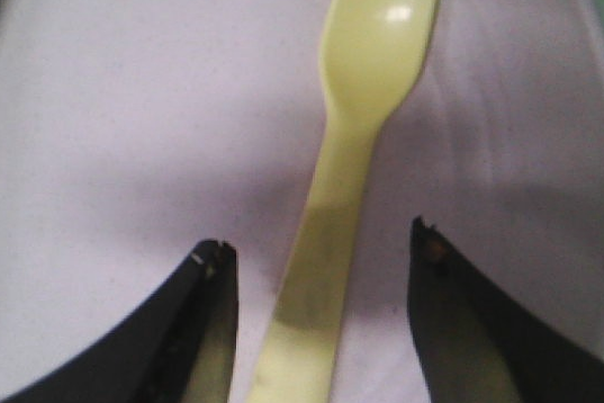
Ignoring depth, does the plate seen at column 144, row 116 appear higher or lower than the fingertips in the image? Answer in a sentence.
The plate seen at column 144, row 116 is higher in the image.
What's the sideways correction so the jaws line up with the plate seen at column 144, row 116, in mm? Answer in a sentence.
To line the gripper up with the plate seen at column 144, row 116, it needs to move 46 mm to the left.
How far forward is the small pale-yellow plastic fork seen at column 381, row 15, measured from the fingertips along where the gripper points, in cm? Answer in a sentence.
The small pale-yellow plastic fork seen at column 381, row 15 lies ahead of the gripper tips, along the gripper axis, by 3.5 cm.
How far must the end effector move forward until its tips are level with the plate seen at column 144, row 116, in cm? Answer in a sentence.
Projected onto the approach axis, the distance from the fingertips to the plate seen at column 144, row 116 comes to 3.8 cm.
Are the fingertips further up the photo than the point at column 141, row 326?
Yes.
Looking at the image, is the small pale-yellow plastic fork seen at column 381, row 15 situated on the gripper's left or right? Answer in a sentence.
Horizontally, the small pale-yellow plastic fork seen at column 381, row 15 is offset from the gripper to the right.
